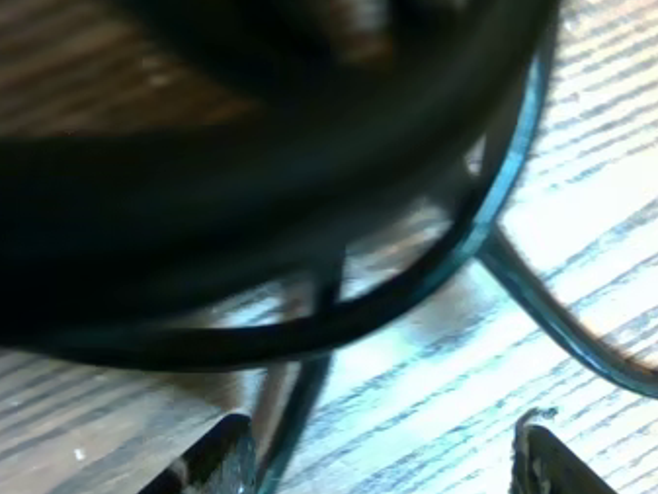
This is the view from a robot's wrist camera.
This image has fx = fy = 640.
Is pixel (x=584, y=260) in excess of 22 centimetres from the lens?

no

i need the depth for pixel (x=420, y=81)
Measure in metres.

0.081

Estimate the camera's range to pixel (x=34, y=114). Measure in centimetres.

7.7

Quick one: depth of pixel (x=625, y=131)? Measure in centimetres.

9.0

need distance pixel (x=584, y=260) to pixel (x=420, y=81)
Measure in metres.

0.044

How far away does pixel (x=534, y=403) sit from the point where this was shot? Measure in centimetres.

11.7

